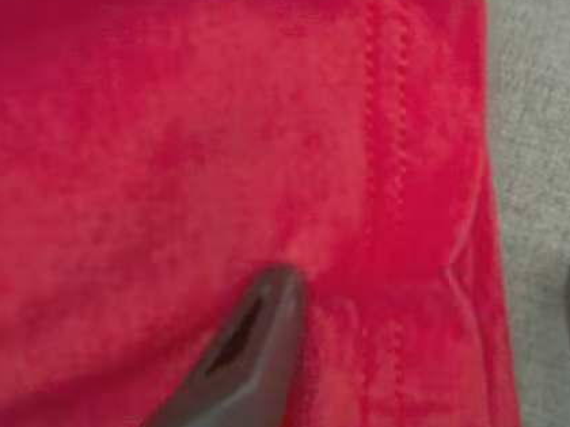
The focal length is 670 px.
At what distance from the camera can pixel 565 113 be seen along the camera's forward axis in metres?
0.101

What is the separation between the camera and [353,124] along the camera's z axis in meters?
0.101

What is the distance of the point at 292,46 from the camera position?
10.5 centimetres

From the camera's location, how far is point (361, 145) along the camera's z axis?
101mm
